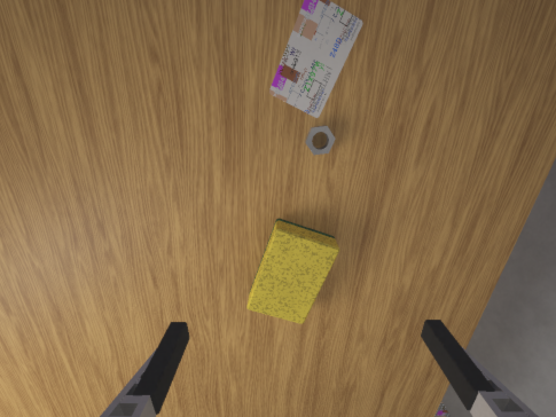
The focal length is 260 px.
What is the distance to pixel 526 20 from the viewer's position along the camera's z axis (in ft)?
0.798

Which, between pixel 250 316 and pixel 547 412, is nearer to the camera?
pixel 250 316

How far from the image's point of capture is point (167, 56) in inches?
10.13

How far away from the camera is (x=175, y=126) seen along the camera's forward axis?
27.6 cm

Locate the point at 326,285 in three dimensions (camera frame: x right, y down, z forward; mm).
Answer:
(63, 104, 334)

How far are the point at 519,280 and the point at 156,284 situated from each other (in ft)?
2.412

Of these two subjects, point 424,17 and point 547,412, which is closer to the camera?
point 424,17

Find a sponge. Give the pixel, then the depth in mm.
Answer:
(291, 272), 290 mm

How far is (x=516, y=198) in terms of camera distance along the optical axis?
11.55 inches

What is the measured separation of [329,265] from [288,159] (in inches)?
4.86

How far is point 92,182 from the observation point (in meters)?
0.296

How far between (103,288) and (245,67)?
0.319m

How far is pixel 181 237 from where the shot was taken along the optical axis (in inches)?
12.41

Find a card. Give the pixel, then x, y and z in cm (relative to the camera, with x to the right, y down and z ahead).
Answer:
[314,54], at (3.3, -13.7, 25.4)

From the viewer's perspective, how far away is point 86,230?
1.031 feet

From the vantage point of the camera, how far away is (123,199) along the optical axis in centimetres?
30.1

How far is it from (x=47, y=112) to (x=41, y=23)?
74 millimetres

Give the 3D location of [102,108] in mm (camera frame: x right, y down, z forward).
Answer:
(-171, -95, 272)

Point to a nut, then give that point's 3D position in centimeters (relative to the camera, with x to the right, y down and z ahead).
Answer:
(327, 143), at (4.9, -6.2, 26.9)
